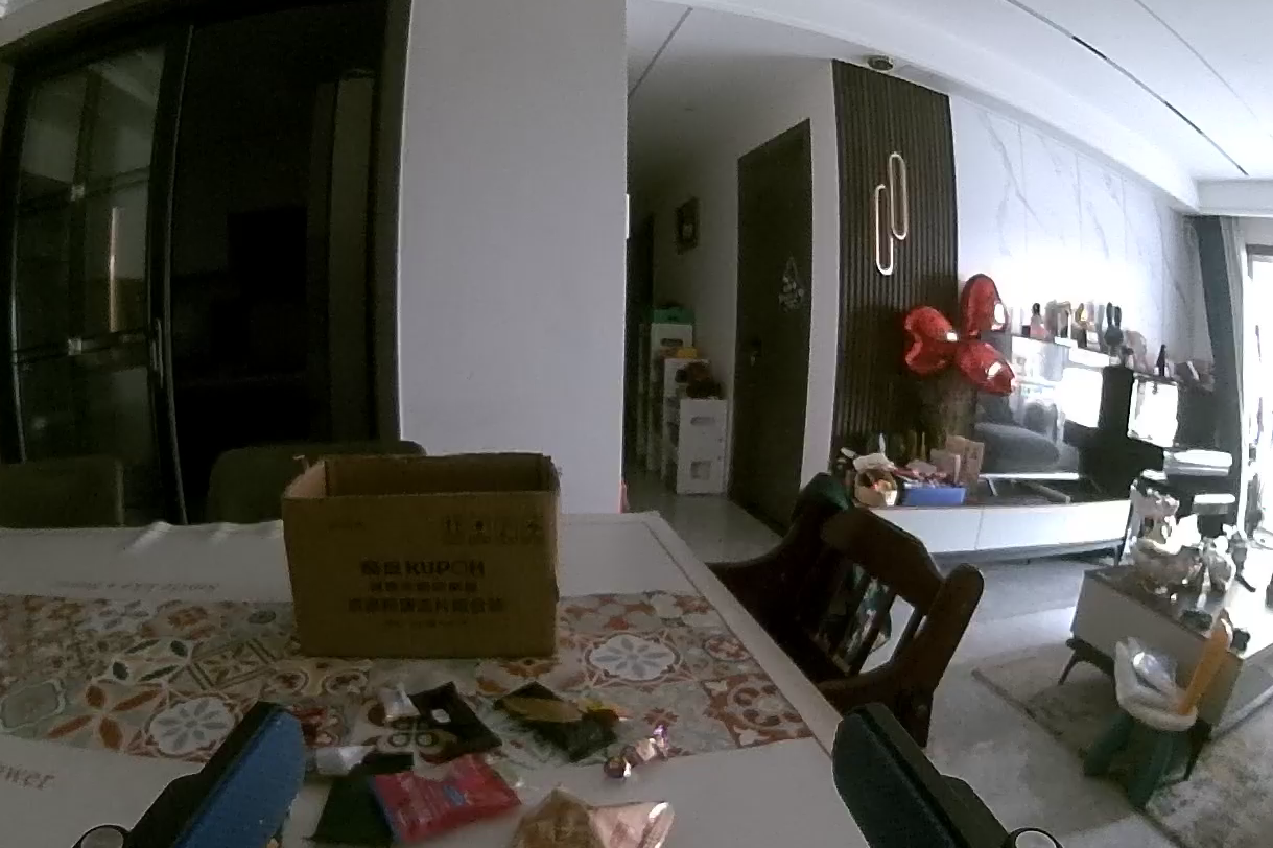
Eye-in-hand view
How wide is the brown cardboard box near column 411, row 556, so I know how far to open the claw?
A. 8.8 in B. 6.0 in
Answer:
A.
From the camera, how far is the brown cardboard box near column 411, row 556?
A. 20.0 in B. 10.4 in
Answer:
A.
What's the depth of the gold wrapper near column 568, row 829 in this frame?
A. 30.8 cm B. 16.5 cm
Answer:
A.
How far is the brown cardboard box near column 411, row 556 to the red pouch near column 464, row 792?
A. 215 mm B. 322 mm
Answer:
A.
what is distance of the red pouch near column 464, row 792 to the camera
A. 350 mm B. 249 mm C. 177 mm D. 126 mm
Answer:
A.
